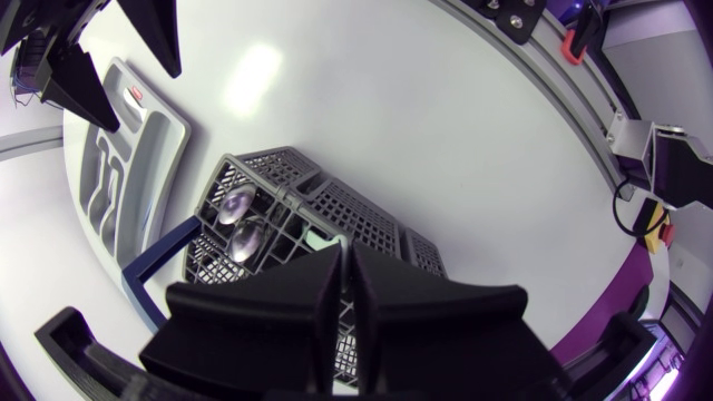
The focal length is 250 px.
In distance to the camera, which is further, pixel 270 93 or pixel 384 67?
pixel 270 93

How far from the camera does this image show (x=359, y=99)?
0.256 metres

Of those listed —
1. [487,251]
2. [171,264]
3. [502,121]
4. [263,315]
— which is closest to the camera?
[263,315]

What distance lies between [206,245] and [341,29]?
0.831 feet

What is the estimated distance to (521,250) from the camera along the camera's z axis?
0.258 metres

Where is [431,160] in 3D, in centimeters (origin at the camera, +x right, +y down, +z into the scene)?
(9.1, -2.2, 25.7)

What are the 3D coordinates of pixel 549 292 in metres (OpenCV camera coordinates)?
(0.308, 0.167, 0.261)

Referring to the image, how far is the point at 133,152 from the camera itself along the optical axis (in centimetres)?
27.5

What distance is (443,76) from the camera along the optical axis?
236 mm

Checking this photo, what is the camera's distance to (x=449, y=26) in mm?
222

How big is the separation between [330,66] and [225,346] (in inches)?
10.55

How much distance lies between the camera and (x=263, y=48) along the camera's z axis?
0.259 metres

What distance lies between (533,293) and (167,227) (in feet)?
1.910

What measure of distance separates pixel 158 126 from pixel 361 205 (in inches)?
12.40

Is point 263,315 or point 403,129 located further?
point 403,129

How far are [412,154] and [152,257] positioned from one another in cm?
25.1

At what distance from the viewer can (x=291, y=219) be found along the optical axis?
0.539 feet

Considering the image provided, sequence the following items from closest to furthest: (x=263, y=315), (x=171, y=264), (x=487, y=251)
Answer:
(x=263, y=315) → (x=487, y=251) → (x=171, y=264)

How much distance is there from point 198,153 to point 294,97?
0.158m

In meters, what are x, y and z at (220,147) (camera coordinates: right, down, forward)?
(-0.162, -0.044, 0.294)

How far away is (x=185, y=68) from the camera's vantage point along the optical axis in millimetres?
280

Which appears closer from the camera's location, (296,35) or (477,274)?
(296,35)

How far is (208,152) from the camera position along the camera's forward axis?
29.8 centimetres
